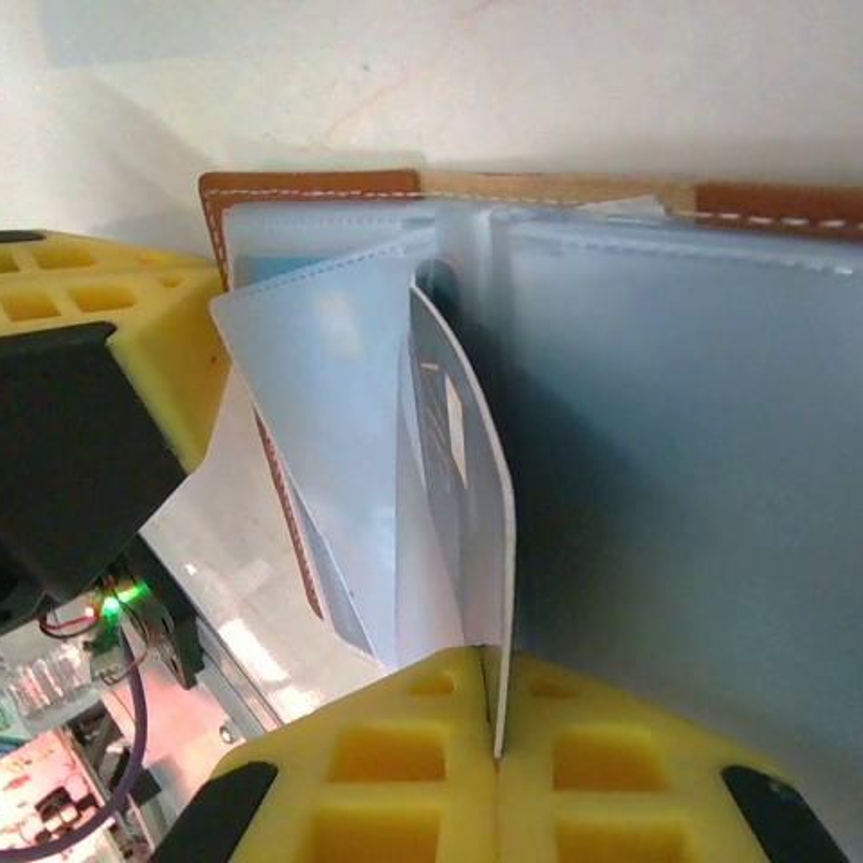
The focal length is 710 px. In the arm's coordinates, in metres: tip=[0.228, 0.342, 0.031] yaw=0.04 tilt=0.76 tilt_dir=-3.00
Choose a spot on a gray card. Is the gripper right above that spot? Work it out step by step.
Gray card: pixel (457, 486)
Where the gripper would land: (577, 617)
Gap right in the image ≈ -0.017 m
Gap up in the image ≈ 0.019 m
Image right, in the arm's axes = (cos(yaw), sin(yaw)) = (cos(0.04), sin(0.04)) = (0.999, 0.040)
Image up, in the arm's axes = (-sin(yaw), cos(yaw)) = (-0.040, 0.999)
Move = gap right × image right + gap up × image up = -0.017 × (0.999, 0.040) + 0.019 × (-0.040, 0.999) = (-0.018, 0.018) m
New position = tip + move = (0.228, 0.342) + (-0.018, 0.018) = (0.210, 0.360) m
Length of the move = √((-0.018)² + 0.018²) = 0.025 m
Lined up (within 0.02 m)? 0.025 ≥ 0.02, so no
